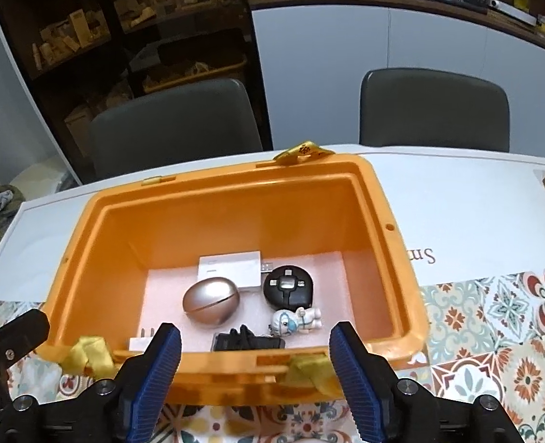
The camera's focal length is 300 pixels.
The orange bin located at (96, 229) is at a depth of 0.271 m.
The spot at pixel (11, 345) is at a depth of 0.088 m.
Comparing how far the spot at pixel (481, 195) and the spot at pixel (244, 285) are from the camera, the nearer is the spot at pixel (244, 285).
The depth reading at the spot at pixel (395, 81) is 0.479 m.
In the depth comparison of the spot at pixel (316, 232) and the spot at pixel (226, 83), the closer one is the spot at pixel (316, 232).
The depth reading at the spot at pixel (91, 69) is 1.065 m.
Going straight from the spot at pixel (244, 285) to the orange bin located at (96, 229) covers 0.173 m.
